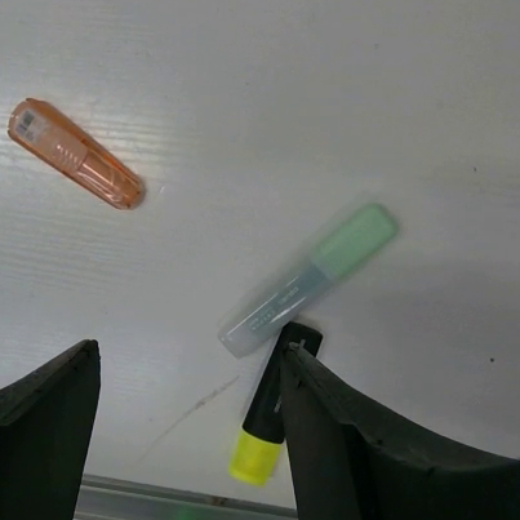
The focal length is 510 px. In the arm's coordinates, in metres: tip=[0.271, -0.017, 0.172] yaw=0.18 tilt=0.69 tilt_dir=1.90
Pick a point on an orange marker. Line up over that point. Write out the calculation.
Orange marker: at (39, 129)
Going straight down, the gripper lands at: (230, 269)
Gap right in the image ≈ -0.108 m
Gap up in the image ≈ 0.080 m
Image right, in the arm's axes = (cos(yaw), sin(yaw)) = (cos(0.18), sin(0.18)) = (0.984, 0.179)
Image up, in the arm's axes = (-sin(yaw), cos(yaw)) = (-0.179, 0.984)
Move = gap right × image right + gap up × image up = -0.108 × (0.984, 0.179) + 0.080 × (-0.179, 0.984) = (-0.121, 0.059) m
Target = tip + move = (0.271, -0.017) + (-0.121, 0.059) = (0.150, 0.042) m
Length of the move = √((-0.121)² + 0.059²) = 0.135 m
Lined up already (within 0.02 m)? 0.135 ≥ 0.02, so no
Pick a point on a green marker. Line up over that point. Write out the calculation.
Green marker: at (346, 247)
Going straight down, the gripper lands at: (230, 269)
Gap right in the image ≈ 0.066 m
Gap up in the image ≈ 0.016 m
Image right, in the arm's axes = (cos(yaw), sin(yaw)) = (cos(0.18), sin(0.18)) = (0.984, 0.179)
Image up, in the arm's axes = (-sin(yaw), cos(yaw)) = (-0.179, 0.984)
Move = gap right × image right + gap up × image up = 0.066 × (0.984, 0.179) + 0.016 × (-0.179, 0.984) = (0.062, 0.028) m
Target = tip + move = (0.271, -0.017) + (0.062, 0.028) = (0.333, 0.011) m
Length of the move = √(0.062² + 0.028²) = 0.068 m
Lined up already (within 0.02 m)? 0.068 ≥ 0.02, so no
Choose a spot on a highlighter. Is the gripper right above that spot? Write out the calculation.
Highlighter: at (261, 439)
Going straight down, the gripper lands at: (230, 269)
Gap right in the image ≈ 0.022 m
Gap up in the image ≈ -0.103 m
Image right, in the arm's axes = (cos(yaw), sin(yaw)) = (cos(0.18), sin(0.18)) = (0.984, 0.179)
Image up, in the arm's axes = (-sin(yaw), cos(yaw)) = (-0.179, 0.984)
Move = gap right × image right + gap up × image up = 0.022 × (0.984, 0.179) + (-0.103) × (-0.179, 0.984) = (0.040, -0.097) m
Target = tip + move = (0.271, -0.017) + (0.040, -0.097) = (0.311, -0.114) m
Length of the move = √(0.040² + (-0.097)²) = 0.105 m
Lined up (within 0.02 m)? 0.105 ≥ 0.02, so no
